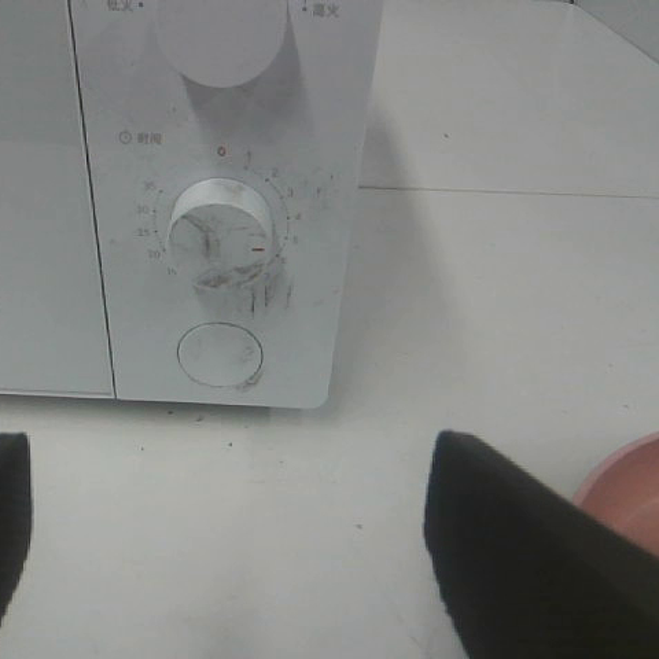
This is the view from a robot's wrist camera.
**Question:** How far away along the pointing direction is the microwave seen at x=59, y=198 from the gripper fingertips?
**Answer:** about 0.144 meters

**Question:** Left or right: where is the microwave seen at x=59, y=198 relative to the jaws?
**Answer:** left

